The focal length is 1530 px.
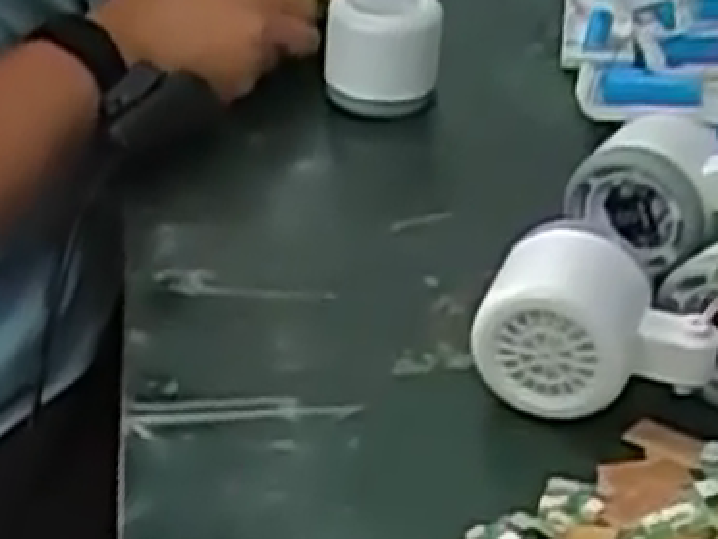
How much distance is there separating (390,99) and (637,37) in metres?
0.19

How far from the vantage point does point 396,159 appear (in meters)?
0.78

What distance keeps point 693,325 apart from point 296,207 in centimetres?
23.2

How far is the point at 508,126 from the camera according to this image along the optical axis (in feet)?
2.67

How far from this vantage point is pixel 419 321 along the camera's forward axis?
2.087ft

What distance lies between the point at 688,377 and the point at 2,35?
1.315 ft

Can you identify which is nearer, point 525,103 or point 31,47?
point 31,47

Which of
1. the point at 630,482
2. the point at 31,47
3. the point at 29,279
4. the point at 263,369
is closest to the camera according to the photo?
the point at 630,482

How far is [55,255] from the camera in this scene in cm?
80.6

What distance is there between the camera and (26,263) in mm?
809

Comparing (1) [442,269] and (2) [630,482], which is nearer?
(2) [630,482]

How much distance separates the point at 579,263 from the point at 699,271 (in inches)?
1.93

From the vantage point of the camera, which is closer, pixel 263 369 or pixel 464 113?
pixel 263 369

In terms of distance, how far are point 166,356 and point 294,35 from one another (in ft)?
0.94

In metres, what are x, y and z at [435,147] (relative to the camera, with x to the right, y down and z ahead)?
(0.039, -0.063, 0.790)

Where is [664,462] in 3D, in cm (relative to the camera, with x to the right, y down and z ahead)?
(10.8, 6.8, 54.6)

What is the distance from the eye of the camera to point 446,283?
65.8 centimetres

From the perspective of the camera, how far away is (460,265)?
0.67 m

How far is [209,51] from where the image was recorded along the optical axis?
2.638 ft

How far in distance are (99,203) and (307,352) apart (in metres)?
0.22

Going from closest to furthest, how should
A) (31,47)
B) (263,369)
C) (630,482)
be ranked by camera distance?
(630,482) < (263,369) < (31,47)

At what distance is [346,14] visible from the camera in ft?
2.64

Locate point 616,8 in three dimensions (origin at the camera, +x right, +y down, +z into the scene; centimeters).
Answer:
(15.7, -15.9, 93.7)
